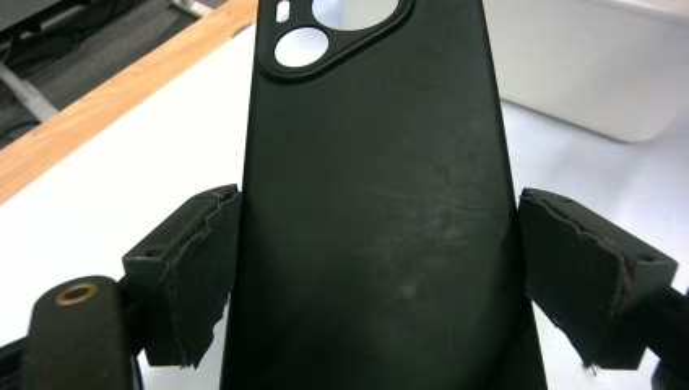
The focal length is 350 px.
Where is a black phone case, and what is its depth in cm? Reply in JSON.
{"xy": [381, 304], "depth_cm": 7.6}
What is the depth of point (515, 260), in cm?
8.0
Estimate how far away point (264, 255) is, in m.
0.083
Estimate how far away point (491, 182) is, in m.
0.085
